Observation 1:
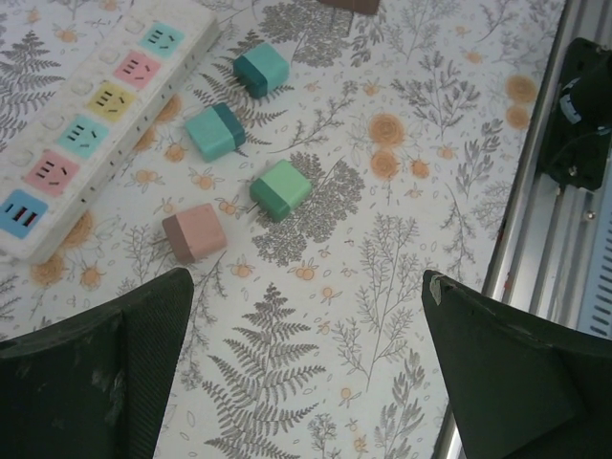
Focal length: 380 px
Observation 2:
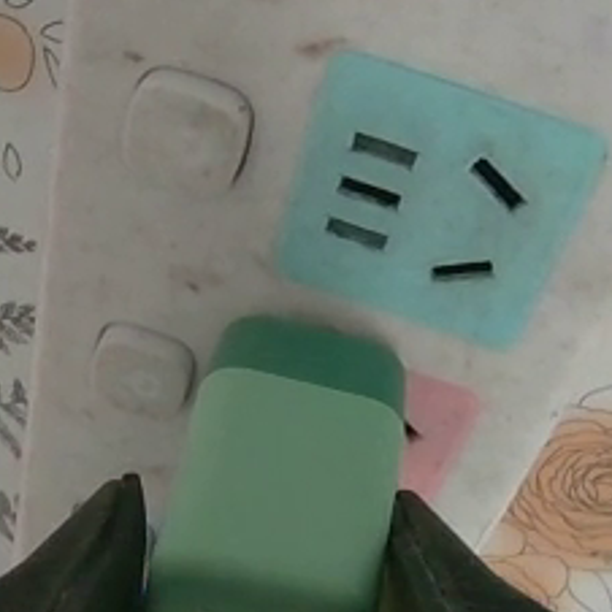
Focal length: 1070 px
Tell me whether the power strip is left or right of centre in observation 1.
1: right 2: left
2
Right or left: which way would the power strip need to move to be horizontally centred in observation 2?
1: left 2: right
1
